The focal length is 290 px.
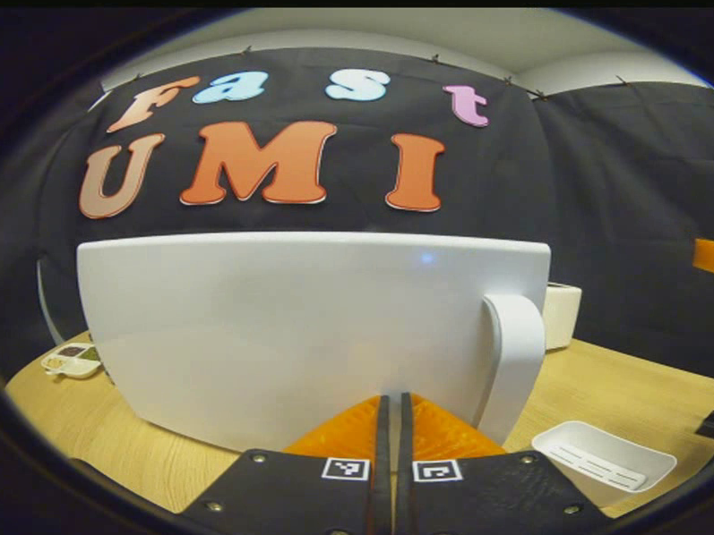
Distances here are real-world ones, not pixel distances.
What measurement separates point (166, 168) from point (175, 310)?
2.328ft

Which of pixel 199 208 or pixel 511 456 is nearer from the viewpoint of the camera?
pixel 511 456

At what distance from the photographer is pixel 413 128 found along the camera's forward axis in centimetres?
66.8

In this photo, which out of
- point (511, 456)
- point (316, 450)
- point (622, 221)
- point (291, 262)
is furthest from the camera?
point (622, 221)

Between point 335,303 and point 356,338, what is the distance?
0.074ft

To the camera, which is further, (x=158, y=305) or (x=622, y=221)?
(x=622, y=221)

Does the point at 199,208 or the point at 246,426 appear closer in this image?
the point at 246,426

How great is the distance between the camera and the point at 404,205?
0.67m

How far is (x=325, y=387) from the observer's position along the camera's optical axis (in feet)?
0.47

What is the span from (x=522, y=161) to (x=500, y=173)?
98 mm

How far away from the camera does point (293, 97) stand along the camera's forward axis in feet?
2.17

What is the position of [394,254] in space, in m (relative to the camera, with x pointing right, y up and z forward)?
(0.017, 0.007, 0.131)

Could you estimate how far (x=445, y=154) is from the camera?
0.67m

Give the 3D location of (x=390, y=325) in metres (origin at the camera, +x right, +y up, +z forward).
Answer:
(0.016, -0.032, 0.136)

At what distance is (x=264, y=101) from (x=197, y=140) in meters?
0.22

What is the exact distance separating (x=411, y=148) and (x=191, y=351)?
694 mm

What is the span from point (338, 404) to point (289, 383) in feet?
0.10

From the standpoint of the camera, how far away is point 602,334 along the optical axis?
56.6cm

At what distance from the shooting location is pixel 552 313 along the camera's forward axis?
0.37m

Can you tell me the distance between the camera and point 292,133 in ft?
2.19

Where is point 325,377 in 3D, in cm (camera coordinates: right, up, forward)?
(-1.8, -6.6, 14.2)

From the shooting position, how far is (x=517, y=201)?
0.68 metres

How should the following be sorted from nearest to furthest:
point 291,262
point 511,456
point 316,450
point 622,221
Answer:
point 511,456 → point 316,450 → point 291,262 → point 622,221
